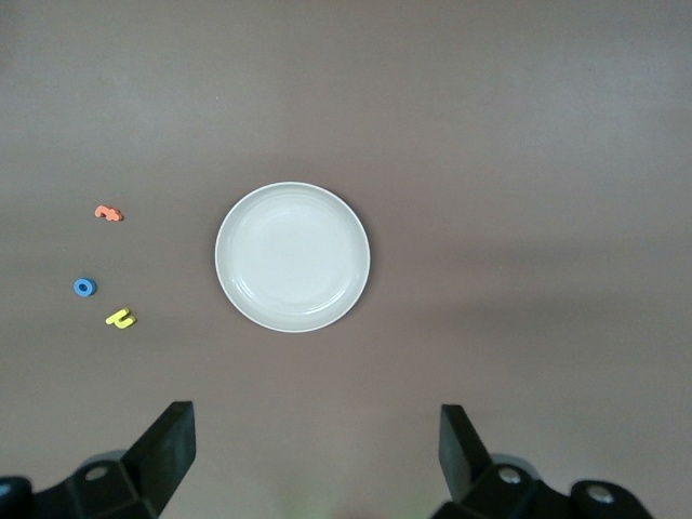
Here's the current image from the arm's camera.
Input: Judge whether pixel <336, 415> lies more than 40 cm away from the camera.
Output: yes
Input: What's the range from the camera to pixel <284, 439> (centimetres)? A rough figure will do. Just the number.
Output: 63
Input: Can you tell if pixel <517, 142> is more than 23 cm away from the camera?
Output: yes
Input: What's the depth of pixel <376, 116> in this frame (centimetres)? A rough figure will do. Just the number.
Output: 52
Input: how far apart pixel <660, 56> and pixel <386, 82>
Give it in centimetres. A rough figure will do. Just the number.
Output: 34
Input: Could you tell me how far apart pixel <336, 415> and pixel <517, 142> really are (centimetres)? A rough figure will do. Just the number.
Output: 46
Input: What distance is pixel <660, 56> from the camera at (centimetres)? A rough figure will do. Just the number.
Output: 51
